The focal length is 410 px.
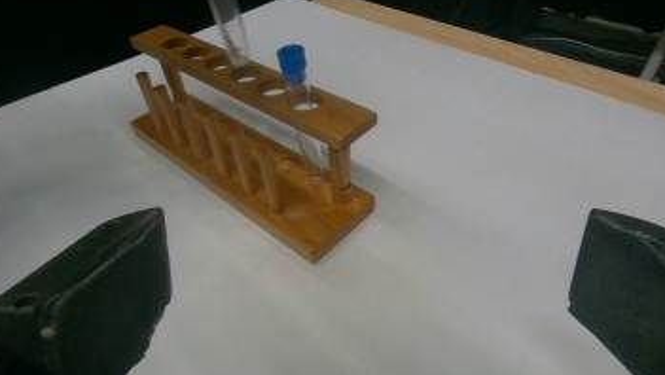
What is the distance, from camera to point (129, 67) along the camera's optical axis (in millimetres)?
505

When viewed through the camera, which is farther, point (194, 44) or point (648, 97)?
point (648, 97)

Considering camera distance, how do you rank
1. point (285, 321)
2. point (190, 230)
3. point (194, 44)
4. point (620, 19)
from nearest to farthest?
1. point (285, 321)
2. point (190, 230)
3. point (194, 44)
4. point (620, 19)

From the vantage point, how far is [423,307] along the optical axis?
25.0 centimetres

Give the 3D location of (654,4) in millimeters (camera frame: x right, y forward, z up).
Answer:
(1332, 1736, 756)

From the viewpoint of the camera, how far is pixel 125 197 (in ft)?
1.09

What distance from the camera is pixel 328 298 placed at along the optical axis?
0.842ft

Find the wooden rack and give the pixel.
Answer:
(249, 135)

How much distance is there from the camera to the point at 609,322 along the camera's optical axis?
0.08 m

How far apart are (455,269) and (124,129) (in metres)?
0.34

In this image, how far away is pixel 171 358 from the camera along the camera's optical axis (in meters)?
0.23

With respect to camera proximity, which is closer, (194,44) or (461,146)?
(194,44)

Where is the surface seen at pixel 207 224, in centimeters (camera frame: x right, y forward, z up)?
(-9.4, 30.8, -2.8)

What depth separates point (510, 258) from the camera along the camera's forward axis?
273 mm

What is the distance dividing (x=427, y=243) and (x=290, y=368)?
4.89 inches

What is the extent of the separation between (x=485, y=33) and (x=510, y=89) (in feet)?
4.37

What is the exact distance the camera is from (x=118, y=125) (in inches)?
16.22

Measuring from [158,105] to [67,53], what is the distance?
55.5cm
